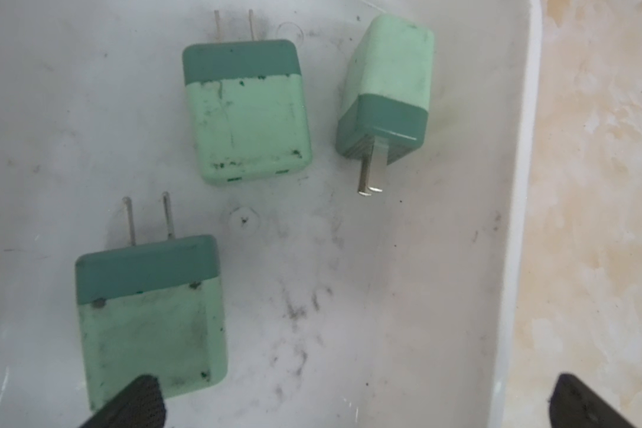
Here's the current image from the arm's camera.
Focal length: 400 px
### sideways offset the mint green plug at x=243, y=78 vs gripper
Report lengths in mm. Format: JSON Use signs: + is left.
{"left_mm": 41}

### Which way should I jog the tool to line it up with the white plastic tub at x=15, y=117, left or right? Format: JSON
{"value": "left"}

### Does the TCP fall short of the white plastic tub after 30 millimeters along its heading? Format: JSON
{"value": true}

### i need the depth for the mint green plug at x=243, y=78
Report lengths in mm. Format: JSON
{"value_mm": 140}

